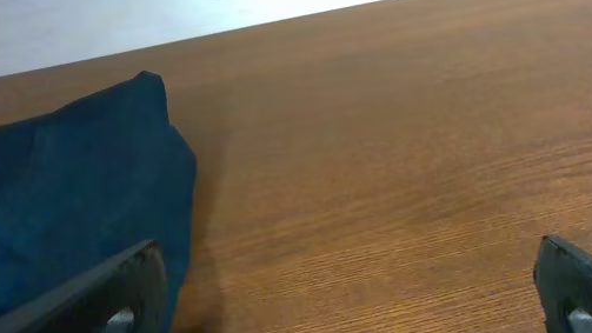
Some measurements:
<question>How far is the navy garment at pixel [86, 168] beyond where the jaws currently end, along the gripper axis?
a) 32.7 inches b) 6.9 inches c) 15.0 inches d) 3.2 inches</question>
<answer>b) 6.9 inches</answer>
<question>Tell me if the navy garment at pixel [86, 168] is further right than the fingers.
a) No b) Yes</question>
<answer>a) No</answer>
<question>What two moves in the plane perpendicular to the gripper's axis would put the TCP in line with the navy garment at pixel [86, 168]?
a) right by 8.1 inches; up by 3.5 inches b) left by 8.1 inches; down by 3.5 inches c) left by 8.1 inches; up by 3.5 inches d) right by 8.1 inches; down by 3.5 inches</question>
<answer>b) left by 8.1 inches; down by 3.5 inches</answer>
